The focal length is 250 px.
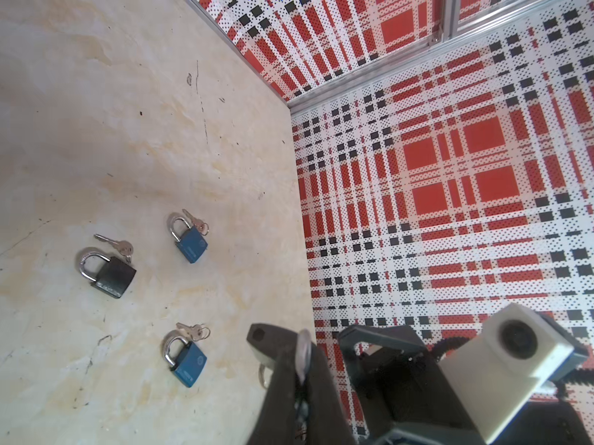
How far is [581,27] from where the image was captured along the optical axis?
1.721 feet

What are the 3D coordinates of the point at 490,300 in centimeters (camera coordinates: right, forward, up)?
(43.6, 55.8, -16.4)

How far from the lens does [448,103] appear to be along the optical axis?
0.63 m

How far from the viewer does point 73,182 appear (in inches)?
10.01

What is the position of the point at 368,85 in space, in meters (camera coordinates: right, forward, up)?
(0.211, 0.730, 0.377)

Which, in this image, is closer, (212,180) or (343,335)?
(343,335)

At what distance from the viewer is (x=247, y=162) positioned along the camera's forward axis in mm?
526

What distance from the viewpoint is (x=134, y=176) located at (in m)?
0.31

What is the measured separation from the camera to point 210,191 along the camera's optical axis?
41.8 centimetres

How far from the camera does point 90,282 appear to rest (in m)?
0.25

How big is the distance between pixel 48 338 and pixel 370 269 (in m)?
0.62

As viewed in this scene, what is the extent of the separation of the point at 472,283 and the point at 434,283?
0.08 meters

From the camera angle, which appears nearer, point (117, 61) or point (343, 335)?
point (343, 335)

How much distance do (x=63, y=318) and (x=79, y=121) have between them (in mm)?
186

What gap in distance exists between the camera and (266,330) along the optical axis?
12.8 cm

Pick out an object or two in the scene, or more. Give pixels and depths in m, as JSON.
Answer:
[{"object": "shackle", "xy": [303, 352], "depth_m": 0.085}]

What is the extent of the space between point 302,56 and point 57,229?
0.64 m

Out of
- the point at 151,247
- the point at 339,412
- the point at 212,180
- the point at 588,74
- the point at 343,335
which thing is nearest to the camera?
the point at 339,412
